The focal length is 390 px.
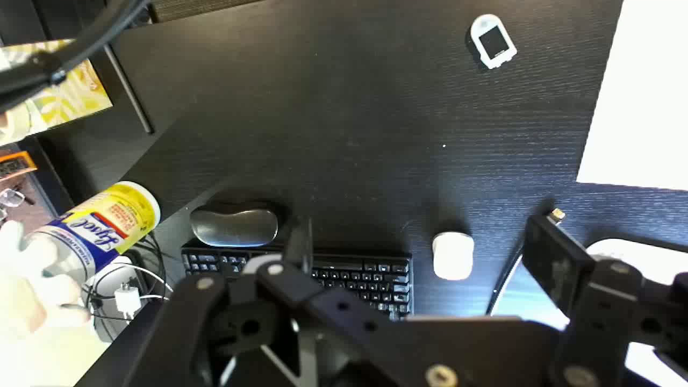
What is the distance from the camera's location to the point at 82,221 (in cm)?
60.9

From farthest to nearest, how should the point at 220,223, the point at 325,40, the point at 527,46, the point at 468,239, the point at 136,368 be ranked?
the point at 220,223, the point at 468,239, the point at 325,40, the point at 527,46, the point at 136,368

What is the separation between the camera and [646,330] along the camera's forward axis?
11.5cm

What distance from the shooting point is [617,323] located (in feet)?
0.284

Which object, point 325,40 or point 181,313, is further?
point 325,40

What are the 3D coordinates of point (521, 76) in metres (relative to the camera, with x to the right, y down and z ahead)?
(0.228, -0.155, 0.515)

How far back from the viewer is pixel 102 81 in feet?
2.131

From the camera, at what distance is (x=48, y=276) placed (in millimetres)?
536

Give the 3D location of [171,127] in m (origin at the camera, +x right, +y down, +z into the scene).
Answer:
(-0.294, -0.114, 0.662)

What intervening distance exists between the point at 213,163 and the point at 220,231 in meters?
0.120

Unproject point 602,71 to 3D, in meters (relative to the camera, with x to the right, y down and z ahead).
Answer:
(0.320, -0.155, 0.494)

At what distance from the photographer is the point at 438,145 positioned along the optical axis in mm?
580

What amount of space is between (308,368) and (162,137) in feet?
2.189

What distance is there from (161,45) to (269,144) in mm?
216

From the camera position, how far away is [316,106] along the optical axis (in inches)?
23.33

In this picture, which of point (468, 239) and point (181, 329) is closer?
point (181, 329)

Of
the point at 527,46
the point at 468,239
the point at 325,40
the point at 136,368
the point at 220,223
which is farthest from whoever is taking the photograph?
the point at 220,223

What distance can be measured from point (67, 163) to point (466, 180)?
28.52 inches

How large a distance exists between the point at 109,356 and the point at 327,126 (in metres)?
0.513

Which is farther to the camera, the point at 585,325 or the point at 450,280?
the point at 450,280

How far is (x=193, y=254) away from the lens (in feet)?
2.439

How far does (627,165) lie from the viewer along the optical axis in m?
0.539

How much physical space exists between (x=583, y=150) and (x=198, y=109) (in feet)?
1.894
